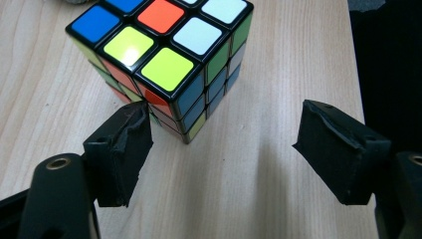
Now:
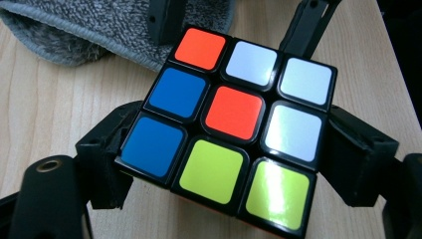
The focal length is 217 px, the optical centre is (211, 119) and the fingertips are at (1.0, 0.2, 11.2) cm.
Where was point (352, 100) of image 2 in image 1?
[303, 55]
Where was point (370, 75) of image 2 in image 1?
[324, 37]
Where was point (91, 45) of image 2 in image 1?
out of view
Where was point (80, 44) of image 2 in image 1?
out of view
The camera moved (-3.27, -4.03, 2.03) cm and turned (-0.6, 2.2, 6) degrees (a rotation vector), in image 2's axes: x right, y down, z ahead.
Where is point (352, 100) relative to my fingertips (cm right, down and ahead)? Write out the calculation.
Same point in image 1: (303, 55)
Lens distortion: small
With the camera's turn undone = (303, 55) rotated by (0.6, -2.2, -6) degrees = (286, 45)
Disparity in x = 286 - 352 = -66 px
Pixels from centre = 286 - 211 = 75 px
Depth = (focal length × move right - pixels from centre × move ahead) / disparity = (217 × (-3.27) - 75 × 2.03) / (-66) = (-709.59 - 152.25) / (-66) = -861.84 / (-66) = 13.1 cm
Right of the camera ≈ 8.7 cm
Down from the camera ≈ -1.2 cm
Offset = (right, down, depth) - fingertips = (8.7, -1.2, 13.1) - (1.0, 0.2, 11.2) = (7.7, -1.4, 1.9) cm
Is that point where the fingertips would close? no
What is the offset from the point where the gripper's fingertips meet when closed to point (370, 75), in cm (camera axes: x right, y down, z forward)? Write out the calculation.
Same point in image 1: (324, 37)
Lens distortion: small
With the camera's turn undone = (324, 37) rotated by (0.6, -2.2, -6) degrees = (305, 25)
Disparity in x = 305 - 370 = -65 px
Pixels from centre = 305 - 211 = 94 px
Depth = (focal length × move right - pixels from centre × move ahead) / disparity = (217 × (-3.27) - 94 × 2.03) / (-65) = (-709.59 - 190.82) / (-65) = -900.41 / (-65) = 13.9 cm
Right of the camera ≈ 10.4 cm
Down from the camera ≈ -2.9 cm
Offset = (right, down, depth) - fingertips = (10.4, -2.9, 13.9) - (1.0, 0.2, 11.2) = (9.4, -3.1, 2.7) cm
Is that point where the fingertips would close? no
